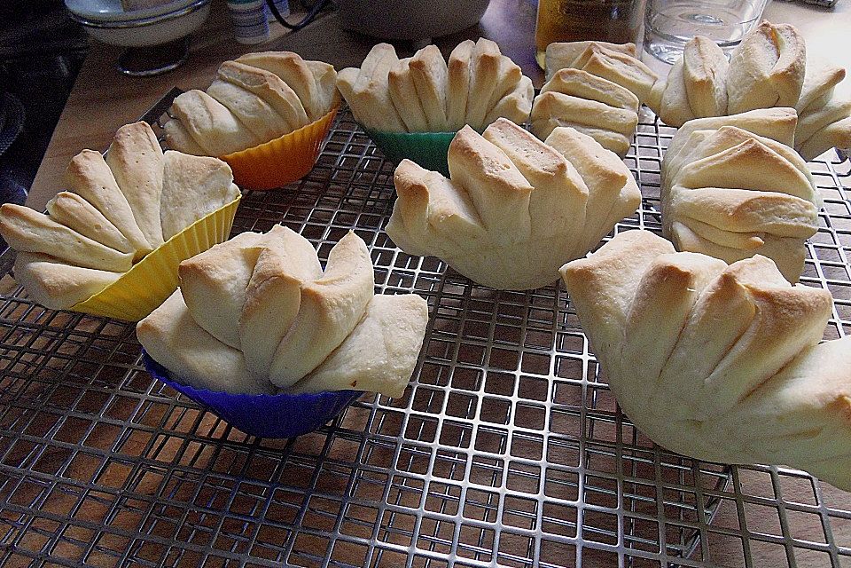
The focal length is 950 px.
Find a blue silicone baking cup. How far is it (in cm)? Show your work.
Pixel: (264, 406)
Edges: (145, 367), (335, 417)
Size in pixels = sqrt((335 - 145)^2 + (417 - 367)^2) = 196 px
Real size: about 6.5 cm
Depth = focal length * real size / size in pixels = 950 * 6.5 / 196 = 31.5 cm
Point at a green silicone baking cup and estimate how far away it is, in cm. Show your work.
Pixel: (416, 147)
Edges: (363, 130), (446, 153)
Size in pixels = sqrt((446 - 363)^2 + (153 - 130)^2) = 86 px
Real size: about 3.8 cm
Depth = focal length * real size / size in pixels = 950 * 3.8 / 86 = 42.0 cm
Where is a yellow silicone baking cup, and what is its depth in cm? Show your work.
Pixel: (160, 270)
Edges: (94, 314), (241, 197)
Size in pixels = sqrt((241 - 94)^2 + (314 - 197)^2) = 188 px
Real size: about 7.2 cm
Depth = focal length * real size / size in pixels = 950 * 7.2 / 188 = 36.4 cm
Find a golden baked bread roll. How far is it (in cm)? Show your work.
Pixel: (285, 319)
Edges: (144, 319), (424, 327)
Size in pixels = sqrt((424 - 144)^2 + (327 - 319)^2) = 280 px
Real size: about 9.2 cm
Depth = focal length * real size / size in pixels = 950 * 9.2 / 280 = 31.2 cm
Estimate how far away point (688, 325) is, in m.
0.297
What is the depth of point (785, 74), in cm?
39.1
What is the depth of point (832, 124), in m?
0.401
